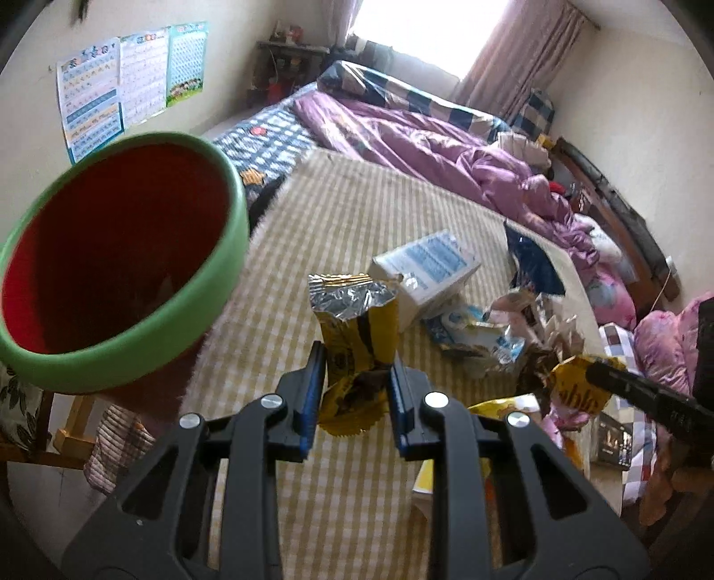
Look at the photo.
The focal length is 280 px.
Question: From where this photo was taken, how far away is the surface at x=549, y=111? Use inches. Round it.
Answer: around 72 in

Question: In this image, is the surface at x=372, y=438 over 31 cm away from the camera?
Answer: no

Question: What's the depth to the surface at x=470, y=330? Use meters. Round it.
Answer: around 0.21 m

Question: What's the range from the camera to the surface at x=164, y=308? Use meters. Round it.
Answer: around 0.11 m

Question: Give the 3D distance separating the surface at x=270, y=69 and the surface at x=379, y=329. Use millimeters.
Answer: around 2932 mm

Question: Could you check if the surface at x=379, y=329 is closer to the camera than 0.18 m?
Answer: yes

